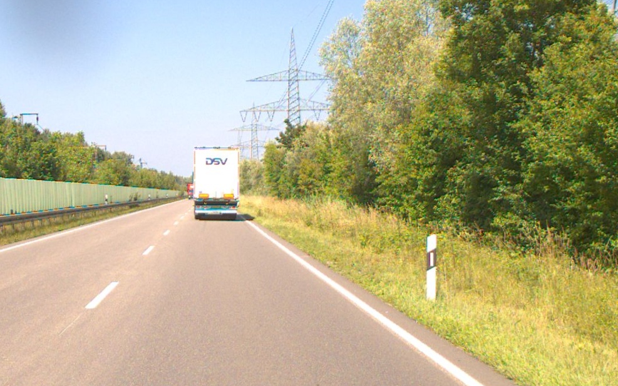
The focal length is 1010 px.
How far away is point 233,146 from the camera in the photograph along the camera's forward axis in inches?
2178

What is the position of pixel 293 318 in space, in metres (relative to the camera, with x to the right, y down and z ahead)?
(-0.20, 1.50, 12.72)

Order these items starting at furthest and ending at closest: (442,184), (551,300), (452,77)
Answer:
(442,184) → (452,77) → (551,300)

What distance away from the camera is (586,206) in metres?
21.4

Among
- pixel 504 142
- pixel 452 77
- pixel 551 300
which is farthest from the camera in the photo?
pixel 452 77

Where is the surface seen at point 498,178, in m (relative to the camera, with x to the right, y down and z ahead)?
(4.69, -0.34, 25.60)

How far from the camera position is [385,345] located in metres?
10.6

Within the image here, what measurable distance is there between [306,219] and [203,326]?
35444 millimetres

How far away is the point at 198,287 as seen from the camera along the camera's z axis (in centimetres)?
1666

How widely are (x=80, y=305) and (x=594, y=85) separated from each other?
10.2m

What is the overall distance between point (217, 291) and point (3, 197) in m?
19.5

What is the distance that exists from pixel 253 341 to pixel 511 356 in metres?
2.67

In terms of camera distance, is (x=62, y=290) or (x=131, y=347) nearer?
(x=131, y=347)

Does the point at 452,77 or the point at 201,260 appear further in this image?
the point at 452,77

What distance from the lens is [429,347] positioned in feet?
34.3

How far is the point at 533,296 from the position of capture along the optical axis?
15241mm

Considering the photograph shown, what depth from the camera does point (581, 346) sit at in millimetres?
10858

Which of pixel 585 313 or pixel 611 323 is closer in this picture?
pixel 611 323

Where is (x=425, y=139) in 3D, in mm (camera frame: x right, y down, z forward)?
(3878, -1707, 34182)

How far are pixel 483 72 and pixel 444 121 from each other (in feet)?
18.0

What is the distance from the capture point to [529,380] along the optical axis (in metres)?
8.53

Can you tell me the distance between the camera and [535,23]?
24454mm

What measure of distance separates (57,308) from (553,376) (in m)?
7.20
